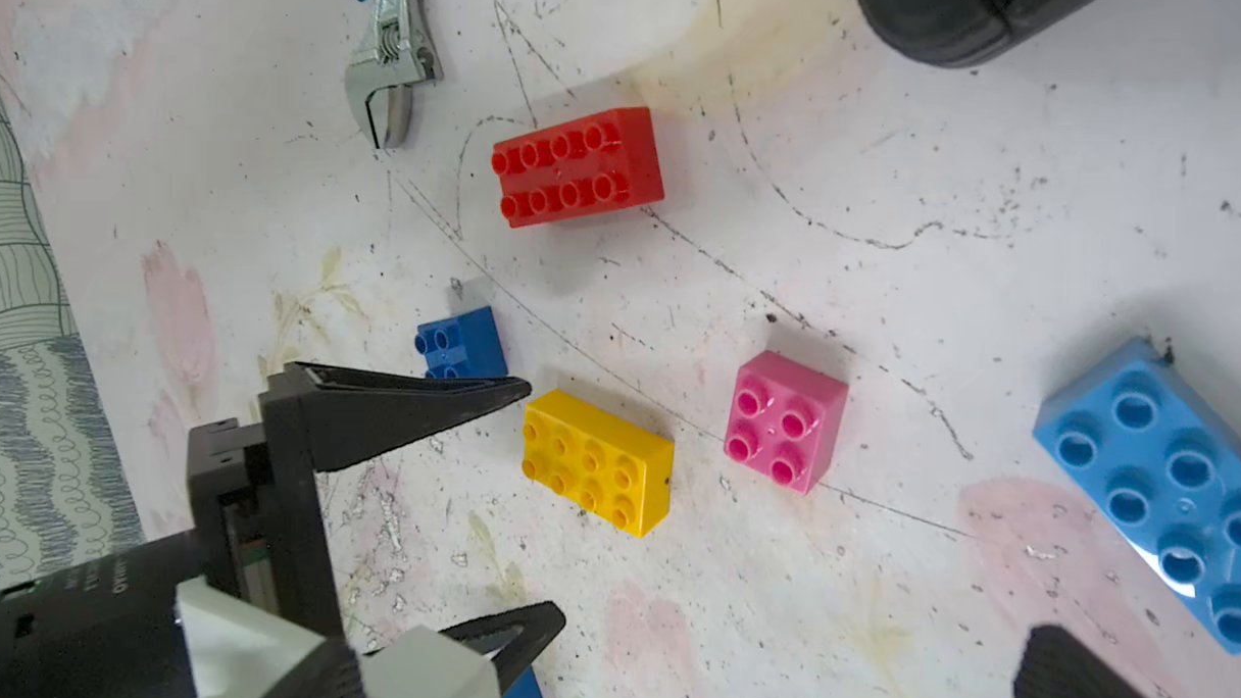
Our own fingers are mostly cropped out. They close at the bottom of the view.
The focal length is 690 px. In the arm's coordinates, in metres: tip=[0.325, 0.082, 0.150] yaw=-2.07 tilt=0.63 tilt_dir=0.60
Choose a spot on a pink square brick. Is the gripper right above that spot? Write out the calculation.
Pink square brick: at (784, 421)
Spot straight below the gripper: (935, 384)
Gap right in the picture ≈ -0.039 m
Gap up in the picture ≈ -0.013 m
Picture right, in the arm's axes = (cos(yaw), sin(yaw)) = (cos(-2.07), sin(-2.07)) = (-0.479, -0.878)
Picture up, in the arm's axes = (-sin(yaw), cos(yaw)) = (0.878, -0.479)
Move = gap right · picture right + gap up · picture up = -0.039 · (-0.479, -0.878) + (-0.013) · (0.878, -0.479) = (0.007, 0.040) m
Target = tip + move = (0.325, 0.082) + (0.007, 0.040) = (0.332, 0.122) m
Length of the move = √(0.007² + 0.040²) = 0.041 m
Lined up (within 0.02 m)? 0.041 ≥ 0.02, so no
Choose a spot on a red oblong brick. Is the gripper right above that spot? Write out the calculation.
Red oblong brick: at (579, 166)
Spot straight below the gripper: (935, 384)
Gap right in the picture ≈ -0.123 m
Gap up in the picture ≈ 0.058 m
Picture right, in the arm's axes = (cos(yaw), sin(yaw)) = (cos(-2.07), sin(-2.07)) = (-0.479, -0.878)
Picture up, in the arm's axes = (-sin(yaw), cos(yaw)) = (0.878, -0.479)
Move = gap right · picture right + gap up · picture up = -0.123 · (-0.479, -0.878) + 0.058 · (0.878, -0.479) = (0.110, 0.080) m
Target = tip + move = (0.325, 0.082) + (0.110, 0.080) = (0.435, 0.162) m
Length of the move = √(0.110² + 0.080²) = 0.136 m
Lined up (within 0.02 m)? 0.136 ≥ 0.02, so no
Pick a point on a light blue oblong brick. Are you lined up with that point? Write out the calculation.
Light blue oblong brick: at (1196, 495)
Spot straight below the gripper: (935, 384)
Gap right in the picture ≈ 0.064 m
Gap up in the picture ≈ -0.008 m
Picture right, in the arm's axes = (cos(yaw), sin(yaw)) = (cos(-2.07), sin(-2.07)) = (-0.479, -0.878)
Picture up, in the arm's axes = (-sin(yaw), cos(yaw)) = (0.878, -0.479)
Move = gap right · picture right + gap up · picture up = 0.064 · (-0.479, -0.878) + (-0.008) · (0.878, -0.479) = (-0.038, -0.052) m
Target = tip + move = (0.325, 0.082) + (-0.038, -0.052) = (0.287, 0.030) m
Length of the move = √((-0.038)² + (-0.052)²) = 0.064 m
Lined up (within 0.02 m)? 0.064 ≥ 0.02, so no
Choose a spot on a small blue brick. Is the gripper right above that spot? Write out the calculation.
Small blue brick: at (461, 345)
Spot straight below the gripper: (935, 384)
Gap right in the picture ≈ -0.199 m
Gap up in the picture ≈ -0.016 m (measured in the arm's xy plane; from this camera angle, the point appears above the landing spot)
Picture right, in the arm's axes = (cos(yaw), sin(yaw)) = (cos(-2.07), sin(-2.07)) = (-0.479, -0.878)
Picture up, in the arm's axes = (-sin(yaw), cos(yaw)) = (0.878, -0.479)
Move = gap right · picture right + gap up · picture up = -0.199 · (-0.479, -0.878) + (-0.016) · (0.878, -0.479) = (0.081, 0.182) m
Target = tip + move = (0.325, 0.082) + (0.081, 0.182) = (0.406, 0.264) m
Length of the move = √(0.081² + 0.182²) = 0.199 m
Lined up (within 0.02 m)? 0.199 ≥ 0.02, so no
